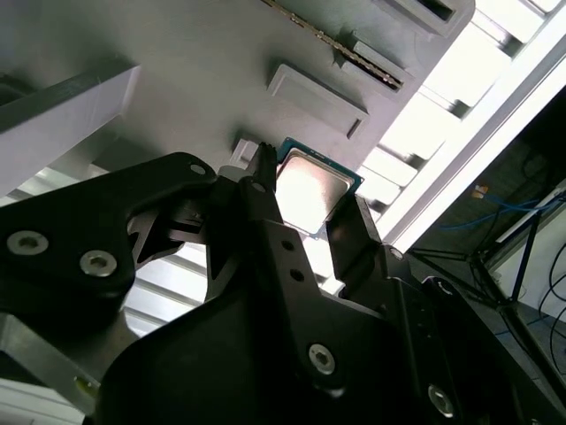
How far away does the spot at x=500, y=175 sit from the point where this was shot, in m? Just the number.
1.171

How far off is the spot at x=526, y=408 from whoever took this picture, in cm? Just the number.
8.0

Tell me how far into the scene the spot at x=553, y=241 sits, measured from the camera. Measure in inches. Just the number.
45.0

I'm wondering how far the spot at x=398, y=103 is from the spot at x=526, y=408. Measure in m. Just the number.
0.162

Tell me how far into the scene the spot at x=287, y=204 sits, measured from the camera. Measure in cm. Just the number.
15.5

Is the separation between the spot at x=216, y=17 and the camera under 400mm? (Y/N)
Y

